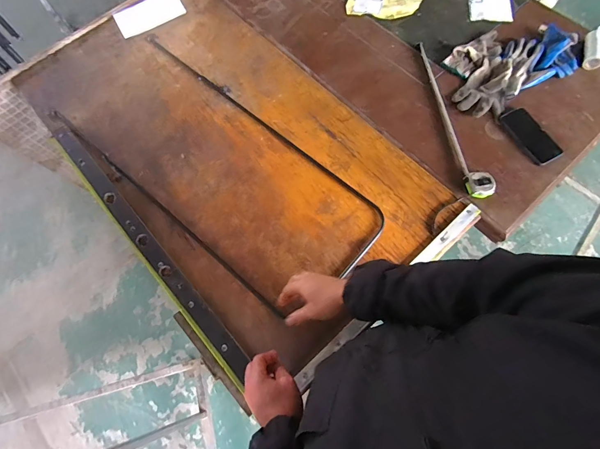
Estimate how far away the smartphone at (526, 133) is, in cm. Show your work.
Edge pixels: (504, 110), (551, 161)
True size across the line of sight ≈ 17.2 cm
Size in pixels = sqrt((551 - 504)^2 + (161 - 110)^2) = 69 px
Focal length ≈ 330 px
Depth = focal length * true size / size in pixels = 330 * 17.2 / 69 = 82.3 cm
